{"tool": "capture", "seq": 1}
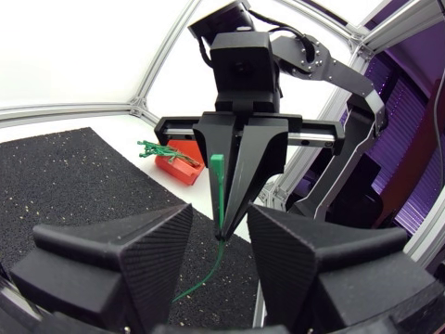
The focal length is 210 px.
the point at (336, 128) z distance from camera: 147 mm
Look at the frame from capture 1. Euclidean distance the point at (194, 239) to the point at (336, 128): 350 mm
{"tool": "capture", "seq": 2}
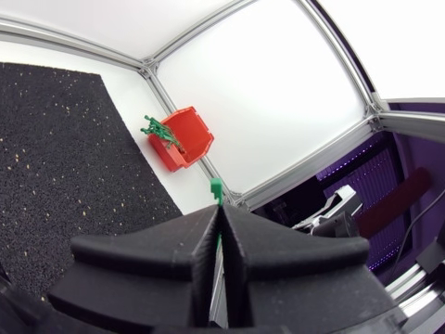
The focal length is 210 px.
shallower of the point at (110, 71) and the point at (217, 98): The point at (110, 71)
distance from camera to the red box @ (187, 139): 746 mm
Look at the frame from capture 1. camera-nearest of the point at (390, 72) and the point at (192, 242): The point at (192, 242)
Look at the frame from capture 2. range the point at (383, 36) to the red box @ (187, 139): 779 mm
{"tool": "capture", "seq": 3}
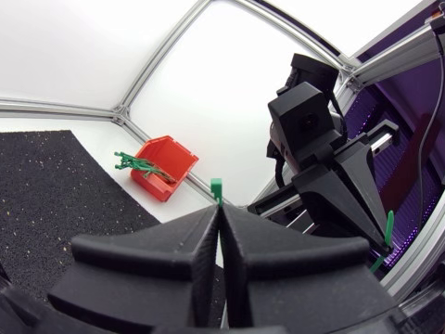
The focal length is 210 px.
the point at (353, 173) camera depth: 132 mm
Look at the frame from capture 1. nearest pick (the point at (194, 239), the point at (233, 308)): The point at (233, 308)
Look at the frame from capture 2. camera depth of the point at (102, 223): 284 mm
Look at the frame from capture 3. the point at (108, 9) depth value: 420 mm
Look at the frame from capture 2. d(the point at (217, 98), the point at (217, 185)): 773 mm
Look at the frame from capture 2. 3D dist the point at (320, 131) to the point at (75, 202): 852 mm
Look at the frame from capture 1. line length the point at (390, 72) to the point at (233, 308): 3068 mm
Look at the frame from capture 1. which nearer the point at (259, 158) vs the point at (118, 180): The point at (259, 158)
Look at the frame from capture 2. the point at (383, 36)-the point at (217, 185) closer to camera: The point at (217, 185)
